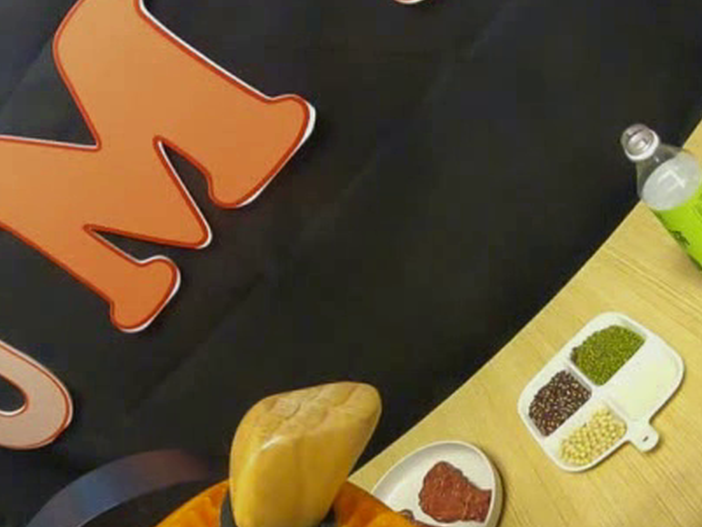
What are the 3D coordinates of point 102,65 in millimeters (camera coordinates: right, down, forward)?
(-257, -237, 512)

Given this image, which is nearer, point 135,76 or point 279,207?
point 135,76

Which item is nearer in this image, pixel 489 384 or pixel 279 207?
pixel 279 207

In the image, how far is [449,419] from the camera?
0.72 m

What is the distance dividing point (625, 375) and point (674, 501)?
0.540ft

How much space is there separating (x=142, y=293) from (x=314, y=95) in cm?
32.8

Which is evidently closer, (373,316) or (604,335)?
(604,335)

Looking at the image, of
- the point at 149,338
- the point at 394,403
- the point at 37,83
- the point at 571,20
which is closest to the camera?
the point at 37,83

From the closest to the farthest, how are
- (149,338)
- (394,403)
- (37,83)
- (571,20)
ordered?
(37,83)
(571,20)
(149,338)
(394,403)

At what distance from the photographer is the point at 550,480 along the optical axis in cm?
51.4

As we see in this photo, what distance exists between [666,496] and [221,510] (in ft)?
1.46

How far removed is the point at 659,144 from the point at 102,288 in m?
0.61

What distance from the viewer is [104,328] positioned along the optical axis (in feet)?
2.12

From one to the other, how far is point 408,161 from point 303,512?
1.778ft

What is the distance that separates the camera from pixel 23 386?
2.231ft

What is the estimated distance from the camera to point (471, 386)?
0.73m

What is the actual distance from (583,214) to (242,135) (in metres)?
0.44

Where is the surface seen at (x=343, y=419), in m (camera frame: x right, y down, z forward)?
(-0.001, 0.036, 0.111)

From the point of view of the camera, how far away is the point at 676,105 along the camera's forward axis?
62.9 centimetres

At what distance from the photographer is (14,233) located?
57.4 cm

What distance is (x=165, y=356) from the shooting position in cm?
67.7

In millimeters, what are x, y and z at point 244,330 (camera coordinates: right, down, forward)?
(-129, 94, 674)

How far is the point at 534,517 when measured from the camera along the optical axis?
1.621 ft
